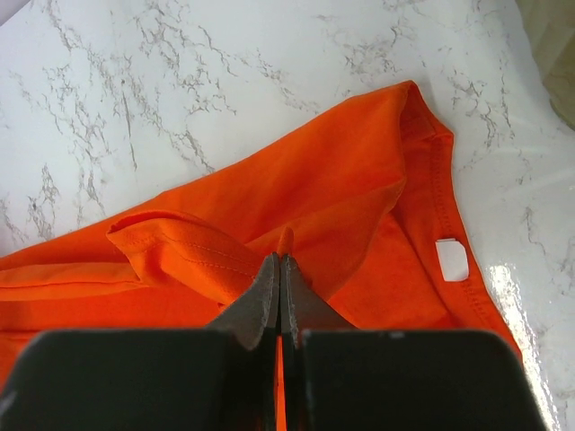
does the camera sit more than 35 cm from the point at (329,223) No
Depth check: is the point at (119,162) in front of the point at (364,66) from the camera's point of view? No
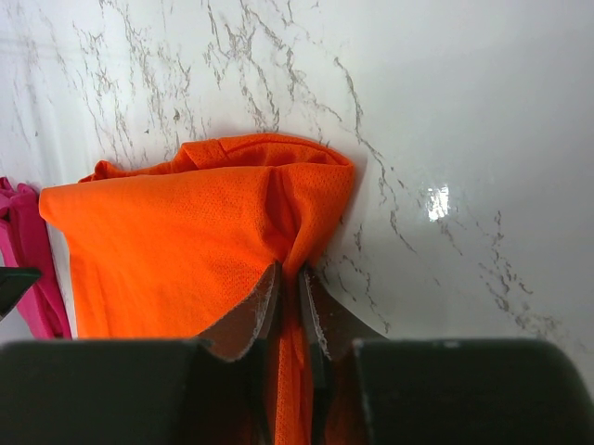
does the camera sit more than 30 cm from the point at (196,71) No
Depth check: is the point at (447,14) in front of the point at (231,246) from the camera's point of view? Yes
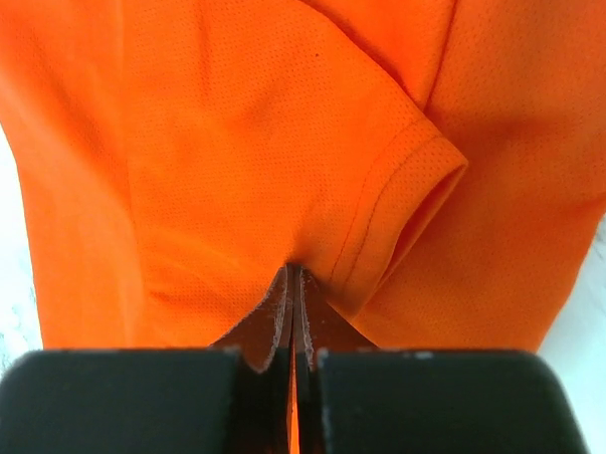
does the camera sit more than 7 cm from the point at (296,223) Yes
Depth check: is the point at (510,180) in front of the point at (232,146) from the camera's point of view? Yes
